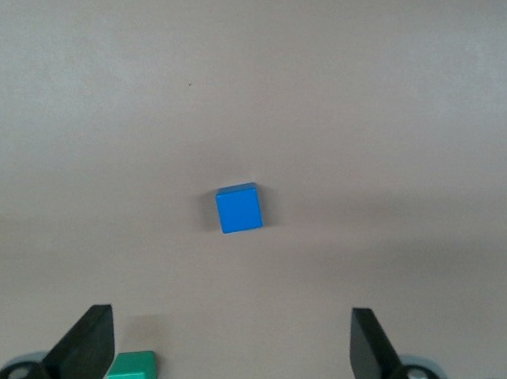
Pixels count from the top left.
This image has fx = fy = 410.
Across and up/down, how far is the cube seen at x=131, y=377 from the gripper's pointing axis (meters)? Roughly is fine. Left: 0.16 m / down: 0.25 m.
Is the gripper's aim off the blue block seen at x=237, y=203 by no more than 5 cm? Yes.
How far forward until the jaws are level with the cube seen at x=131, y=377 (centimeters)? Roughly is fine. About 33 cm.
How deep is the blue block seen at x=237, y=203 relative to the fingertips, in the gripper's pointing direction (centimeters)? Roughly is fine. About 33 cm.
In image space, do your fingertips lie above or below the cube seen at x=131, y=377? Above.
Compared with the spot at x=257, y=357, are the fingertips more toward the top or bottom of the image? Top.
